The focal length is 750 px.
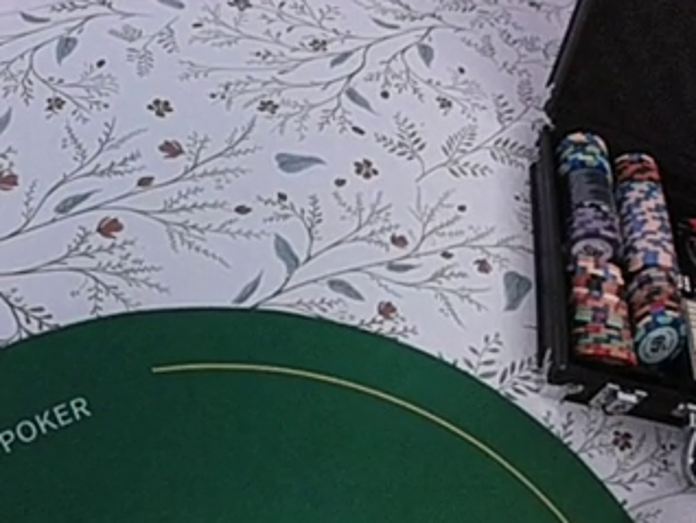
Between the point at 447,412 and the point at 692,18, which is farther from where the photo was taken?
the point at 692,18

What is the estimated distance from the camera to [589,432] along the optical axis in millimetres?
407

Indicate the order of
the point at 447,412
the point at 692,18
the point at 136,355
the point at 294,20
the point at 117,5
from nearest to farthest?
1. the point at 136,355
2. the point at 447,412
3. the point at 692,18
4. the point at 117,5
5. the point at 294,20

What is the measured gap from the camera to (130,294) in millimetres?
386

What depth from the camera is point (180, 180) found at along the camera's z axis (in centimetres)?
44.2

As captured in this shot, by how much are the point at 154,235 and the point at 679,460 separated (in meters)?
0.34

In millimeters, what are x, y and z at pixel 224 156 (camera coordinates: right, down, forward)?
(-78, -67, 463)

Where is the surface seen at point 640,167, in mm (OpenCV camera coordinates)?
(206, -66, 495)

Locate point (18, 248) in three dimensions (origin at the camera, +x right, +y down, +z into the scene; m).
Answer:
(-0.182, -0.008, 0.384)

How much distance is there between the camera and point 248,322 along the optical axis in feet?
1.28

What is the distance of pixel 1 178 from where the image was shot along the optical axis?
0.41m

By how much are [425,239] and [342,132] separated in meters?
0.10

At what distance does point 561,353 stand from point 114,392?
236mm

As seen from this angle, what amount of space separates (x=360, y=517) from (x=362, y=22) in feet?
1.32

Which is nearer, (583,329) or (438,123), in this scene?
(583,329)

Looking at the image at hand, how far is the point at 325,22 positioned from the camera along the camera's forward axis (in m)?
0.58

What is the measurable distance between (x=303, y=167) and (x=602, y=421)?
242 millimetres

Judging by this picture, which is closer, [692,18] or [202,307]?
[202,307]

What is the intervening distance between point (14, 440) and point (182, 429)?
8.2 cm

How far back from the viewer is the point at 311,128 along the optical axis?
49.8cm

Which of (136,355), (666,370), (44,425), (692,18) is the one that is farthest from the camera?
(692,18)

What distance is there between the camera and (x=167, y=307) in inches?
15.23

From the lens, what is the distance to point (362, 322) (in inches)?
16.24
